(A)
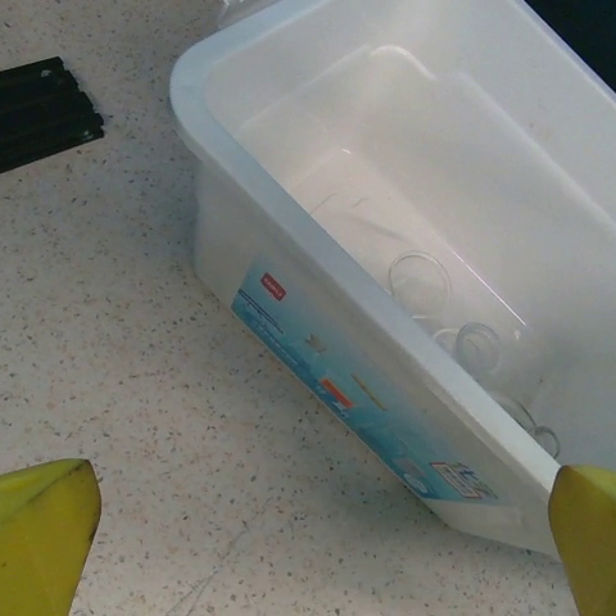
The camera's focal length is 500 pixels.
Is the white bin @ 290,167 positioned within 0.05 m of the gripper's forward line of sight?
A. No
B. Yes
B
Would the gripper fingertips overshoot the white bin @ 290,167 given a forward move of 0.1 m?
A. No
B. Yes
A
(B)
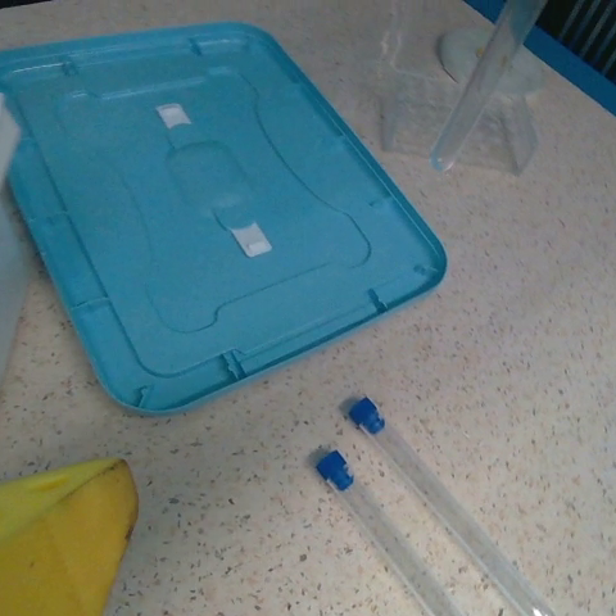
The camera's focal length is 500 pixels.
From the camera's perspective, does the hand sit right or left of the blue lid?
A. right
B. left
A
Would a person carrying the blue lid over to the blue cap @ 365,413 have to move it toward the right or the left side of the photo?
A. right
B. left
A
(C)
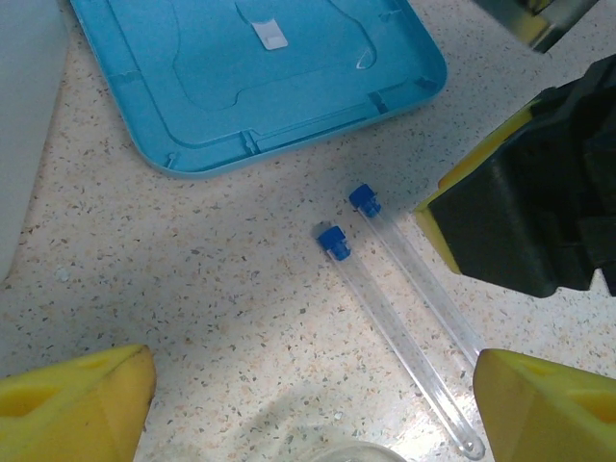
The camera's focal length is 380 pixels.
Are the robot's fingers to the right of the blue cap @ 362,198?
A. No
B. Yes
A
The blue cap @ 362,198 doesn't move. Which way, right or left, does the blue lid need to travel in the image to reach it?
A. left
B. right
B
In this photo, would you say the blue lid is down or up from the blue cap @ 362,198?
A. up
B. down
A
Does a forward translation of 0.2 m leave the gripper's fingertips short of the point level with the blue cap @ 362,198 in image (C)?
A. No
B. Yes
A
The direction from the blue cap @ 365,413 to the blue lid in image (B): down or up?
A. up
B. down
A
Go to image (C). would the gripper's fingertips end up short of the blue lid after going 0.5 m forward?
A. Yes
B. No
B
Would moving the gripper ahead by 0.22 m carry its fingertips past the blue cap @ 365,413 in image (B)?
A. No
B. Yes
B
